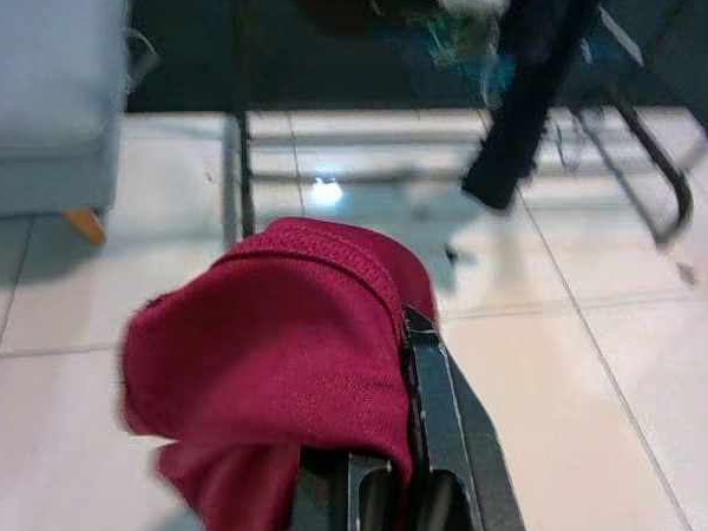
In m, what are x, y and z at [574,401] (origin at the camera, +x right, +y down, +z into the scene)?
(0.406, 0.251, 0.873)

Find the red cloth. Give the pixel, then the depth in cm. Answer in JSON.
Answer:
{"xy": [271, 368], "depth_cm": 7.9}

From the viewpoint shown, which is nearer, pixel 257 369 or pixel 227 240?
pixel 257 369

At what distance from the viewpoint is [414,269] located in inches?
5.14

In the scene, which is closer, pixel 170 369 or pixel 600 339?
pixel 170 369

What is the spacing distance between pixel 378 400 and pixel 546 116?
75.8cm

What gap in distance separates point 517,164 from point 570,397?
44.3cm

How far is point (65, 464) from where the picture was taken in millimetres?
712

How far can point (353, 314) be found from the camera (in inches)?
3.08

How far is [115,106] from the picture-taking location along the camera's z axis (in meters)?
0.744

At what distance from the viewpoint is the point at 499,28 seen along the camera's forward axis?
2.139ft

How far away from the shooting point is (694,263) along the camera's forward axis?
112.0 centimetres

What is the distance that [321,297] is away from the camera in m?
0.080

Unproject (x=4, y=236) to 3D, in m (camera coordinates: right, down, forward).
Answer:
(-0.675, -0.056, 0.917)

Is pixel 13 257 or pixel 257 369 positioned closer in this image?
pixel 257 369

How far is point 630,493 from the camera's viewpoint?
2.599ft

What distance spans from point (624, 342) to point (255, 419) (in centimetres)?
106.3

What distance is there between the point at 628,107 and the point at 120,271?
1.228 meters
